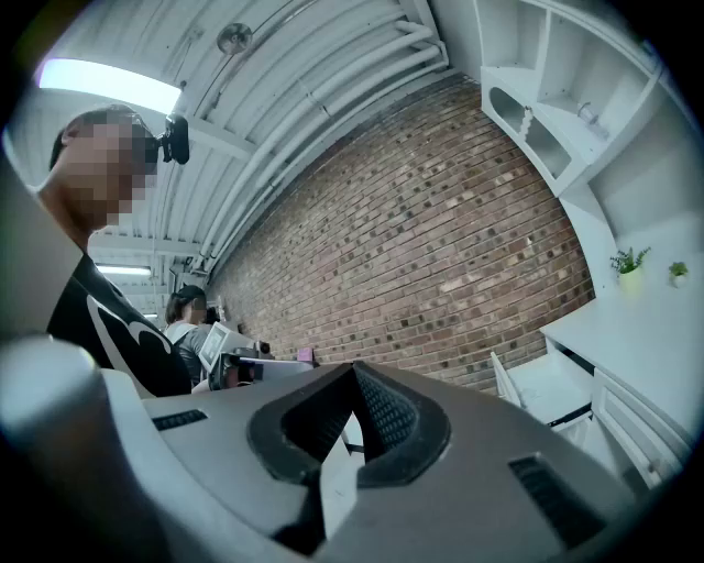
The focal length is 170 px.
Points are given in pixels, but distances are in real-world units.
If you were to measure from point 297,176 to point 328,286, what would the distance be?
1.17 metres

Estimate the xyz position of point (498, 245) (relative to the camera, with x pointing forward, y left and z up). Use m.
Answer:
(0.681, -0.744, 0.177)

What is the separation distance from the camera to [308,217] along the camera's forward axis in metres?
1.34

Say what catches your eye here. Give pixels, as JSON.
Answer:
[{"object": "drawer", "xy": [542, 385]}, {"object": "seated person", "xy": [188, 319]}]

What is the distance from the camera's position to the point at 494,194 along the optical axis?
676 mm

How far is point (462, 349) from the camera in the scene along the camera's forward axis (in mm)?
762

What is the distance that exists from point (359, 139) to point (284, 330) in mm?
1802

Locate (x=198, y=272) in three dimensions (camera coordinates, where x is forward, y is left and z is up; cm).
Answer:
(225.0, 264.3, 14.2)

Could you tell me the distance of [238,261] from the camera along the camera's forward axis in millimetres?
2059

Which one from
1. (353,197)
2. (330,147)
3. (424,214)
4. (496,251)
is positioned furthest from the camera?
(330,147)

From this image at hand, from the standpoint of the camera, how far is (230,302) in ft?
7.20

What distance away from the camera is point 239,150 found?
3.580 feet

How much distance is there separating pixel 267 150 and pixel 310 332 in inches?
61.16

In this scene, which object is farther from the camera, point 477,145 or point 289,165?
point 289,165

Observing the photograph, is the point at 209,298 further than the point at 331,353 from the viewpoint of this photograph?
Yes

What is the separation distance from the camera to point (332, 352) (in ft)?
3.89

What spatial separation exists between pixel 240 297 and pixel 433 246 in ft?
7.55

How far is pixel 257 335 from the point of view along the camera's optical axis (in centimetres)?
174.8
